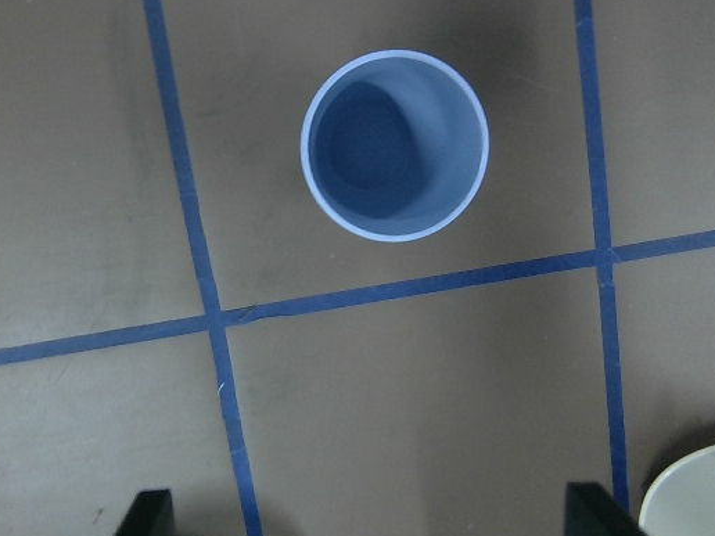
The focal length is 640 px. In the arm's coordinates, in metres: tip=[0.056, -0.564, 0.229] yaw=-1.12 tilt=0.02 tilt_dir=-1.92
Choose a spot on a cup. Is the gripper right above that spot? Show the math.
Cup: at (395, 146)
Spot straight below the gripper: (332, 324)
Gap right in the picture: about 0.038 m
Gap up in the picture: about 0.105 m
Picture right, in the arm's axes = (cos(yaw), sin(yaw)) = (cos(-1.12), sin(-1.12)) = (0.436, -0.900)
Picture up, in the arm's axes = (-sin(yaw), cos(yaw)) = (0.900, 0.436)
Move = gap right * picture right + gap up * picture up = 0.038 * (0.436, -0.900) + 0.105 * (0.900, 0.436) = (0.111, 0.012) m
Goal = tip + move = (0.056, -0.564) + (0.111, 0.012) = (0.167, -0.552) m
Distance to move = sqrt(0.111^2 + 0.012^2) = 0.112 m
Lined up (within 0.02 m)? 0.112 >= 0.02, so no
